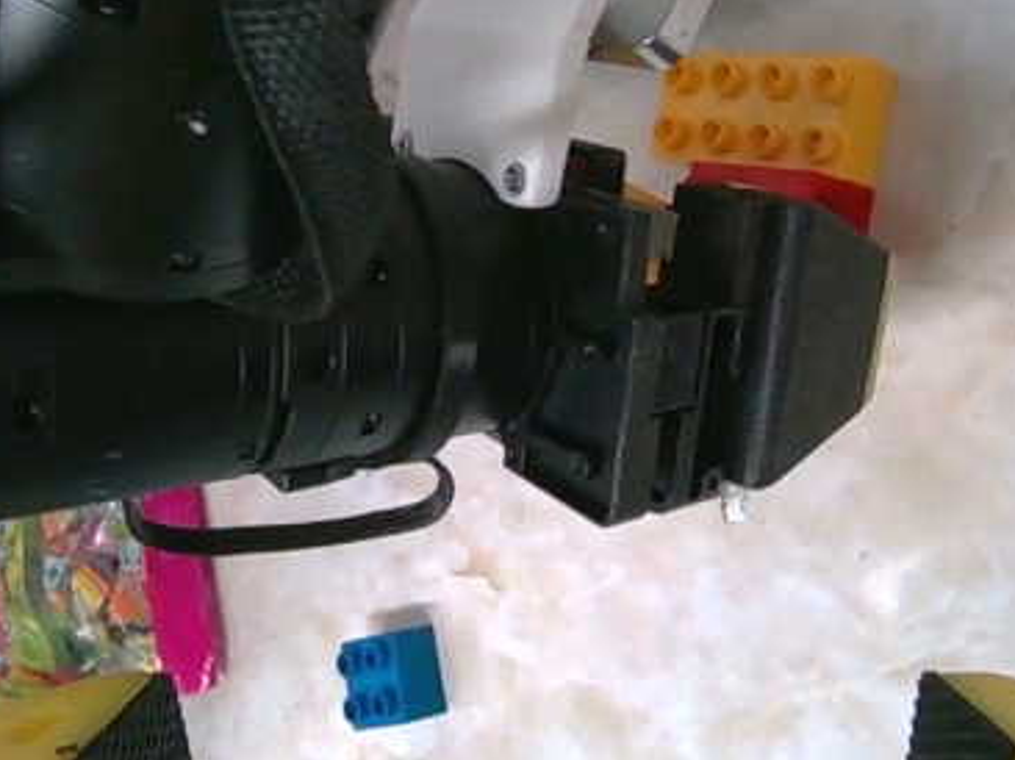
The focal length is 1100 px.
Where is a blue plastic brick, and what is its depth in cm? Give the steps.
Pixel: (392, 675)
Endpoints: (382, 632), (398, 722)
Apparent span = √((398 - 382)² + (722 - 632)²) = 91 px
Real span ≈ 3.1 cm
Depth = focal length × real span / apparent span = 1100 × 3.1 / 91 = 37.5 cm
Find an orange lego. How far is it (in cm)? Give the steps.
Pixel: (769, 109)
Endpoints: (664, 94), (886, 125)
Apparent span = √((886 - 664)² + (125 - 94)²) = 224 px
Real span ≈ 6.4 cm
Depth = focal length × real span / apparent span = 1100 × 6.4 / 224 = 31.4 cm
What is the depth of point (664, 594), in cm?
32.9
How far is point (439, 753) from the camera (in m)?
0.391
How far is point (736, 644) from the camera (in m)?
0.310
